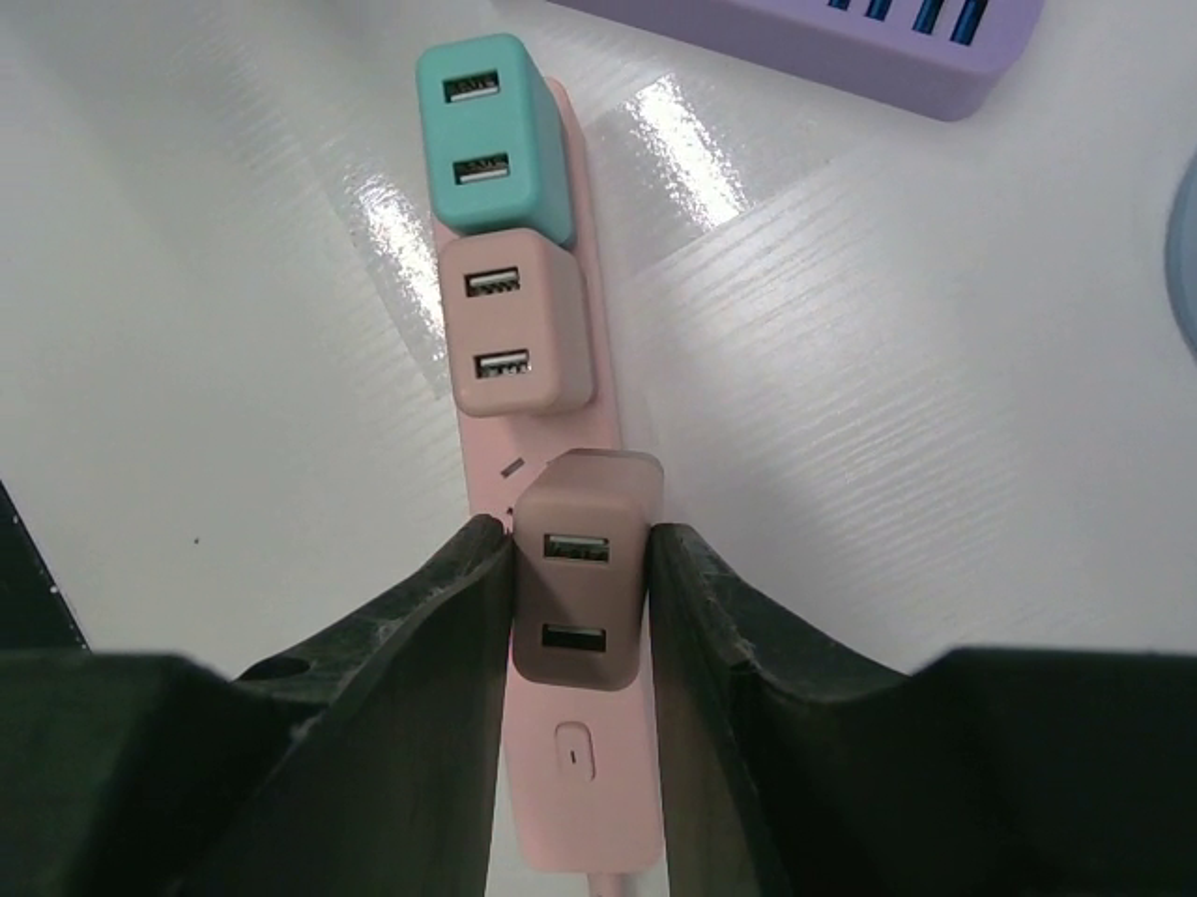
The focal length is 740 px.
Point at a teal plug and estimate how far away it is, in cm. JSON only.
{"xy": [490, 135], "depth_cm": 15.7}
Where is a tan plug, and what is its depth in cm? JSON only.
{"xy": [519, 327], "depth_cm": 16.0}
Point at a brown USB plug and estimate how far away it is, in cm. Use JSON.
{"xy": [580, 595], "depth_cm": 13.4}
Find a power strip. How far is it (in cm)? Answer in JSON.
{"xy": [584, 813], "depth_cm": 21.3}
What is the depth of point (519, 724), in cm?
21.5
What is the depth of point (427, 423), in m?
0.24
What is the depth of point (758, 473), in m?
0.22
